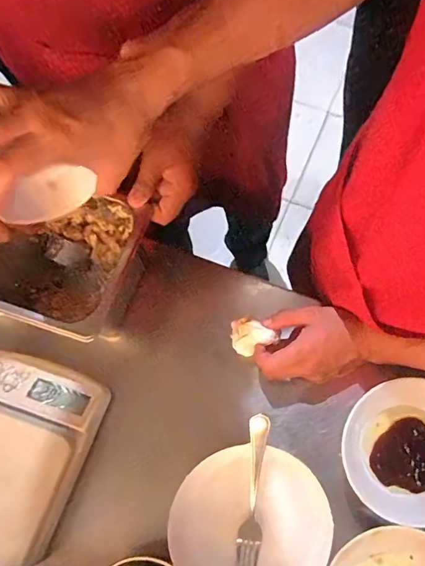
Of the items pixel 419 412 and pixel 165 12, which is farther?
pixel 165 12

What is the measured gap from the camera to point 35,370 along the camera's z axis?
0.537 m

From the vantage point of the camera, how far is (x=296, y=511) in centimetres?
41.4

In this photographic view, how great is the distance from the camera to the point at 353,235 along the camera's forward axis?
41.0 centimetres

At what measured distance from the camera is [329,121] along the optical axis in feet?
5.628

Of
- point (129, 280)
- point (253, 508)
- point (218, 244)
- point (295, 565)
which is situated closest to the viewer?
point (295, 565)

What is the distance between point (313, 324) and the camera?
0.476 meters

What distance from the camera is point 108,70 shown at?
1.260 feet

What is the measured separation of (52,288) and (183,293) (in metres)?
0.162

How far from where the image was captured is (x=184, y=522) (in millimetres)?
440

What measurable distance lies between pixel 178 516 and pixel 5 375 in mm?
268

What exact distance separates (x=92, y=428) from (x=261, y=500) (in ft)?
0.704

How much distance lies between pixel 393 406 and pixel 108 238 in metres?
0.412

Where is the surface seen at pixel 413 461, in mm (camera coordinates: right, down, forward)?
(233, 206, 431)

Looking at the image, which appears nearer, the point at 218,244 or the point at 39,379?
the point at 39,379

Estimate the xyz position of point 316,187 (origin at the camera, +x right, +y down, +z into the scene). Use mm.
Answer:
(404, -336, 1599)

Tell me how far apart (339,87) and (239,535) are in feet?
5.646

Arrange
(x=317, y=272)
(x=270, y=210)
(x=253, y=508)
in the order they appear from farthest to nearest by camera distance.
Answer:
1. (x=270, y=210)
2. (x=317, y=272)
3. (x=253, y=508)

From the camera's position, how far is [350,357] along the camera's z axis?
1.538ft

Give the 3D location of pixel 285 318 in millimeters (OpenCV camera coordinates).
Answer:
(90, 46, 490)

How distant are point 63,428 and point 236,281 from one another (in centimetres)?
28.9

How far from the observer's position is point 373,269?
39.6 cm

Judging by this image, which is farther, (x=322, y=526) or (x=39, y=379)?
(x=39, y=379)
